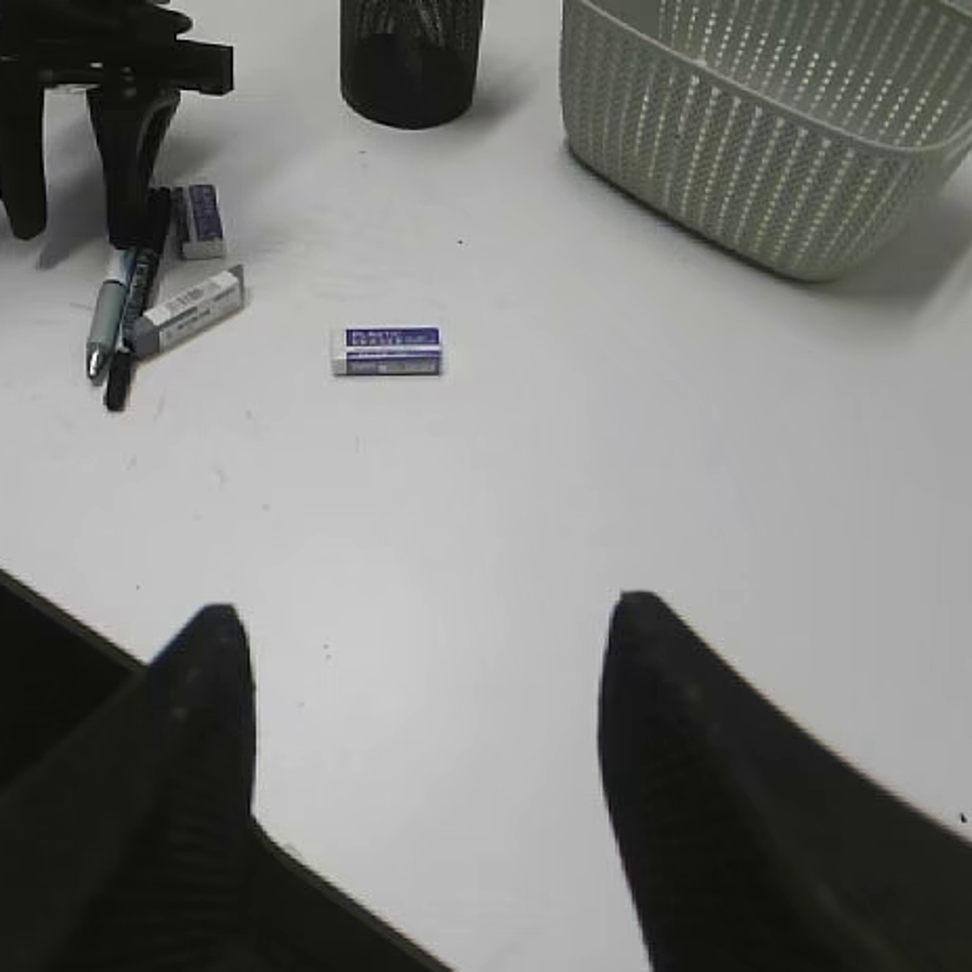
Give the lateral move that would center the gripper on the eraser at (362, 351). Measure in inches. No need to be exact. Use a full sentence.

Centering the tool tip on the eraser at (362, 351) calls for a sideways translation of 1 inch left.

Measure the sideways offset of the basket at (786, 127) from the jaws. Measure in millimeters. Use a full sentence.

The side offset from the fingertips to the basket at (786, 127) works out to 157 millimeters right.

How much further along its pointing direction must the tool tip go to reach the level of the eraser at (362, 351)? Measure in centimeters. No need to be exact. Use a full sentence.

Along where the gripper points, the separation between its tips and the eraser at (362, 351) is 33 centimeters.

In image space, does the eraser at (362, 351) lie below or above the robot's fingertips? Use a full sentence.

In the image, the eraser at (362, 351) is above the robot's fingertips.

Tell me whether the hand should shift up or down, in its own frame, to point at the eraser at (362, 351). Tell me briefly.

Shift down.

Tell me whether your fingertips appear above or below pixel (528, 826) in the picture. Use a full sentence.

The fingertips appear above pixel (528, 826) in the picture.

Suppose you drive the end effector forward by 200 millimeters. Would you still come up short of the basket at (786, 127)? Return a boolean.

True

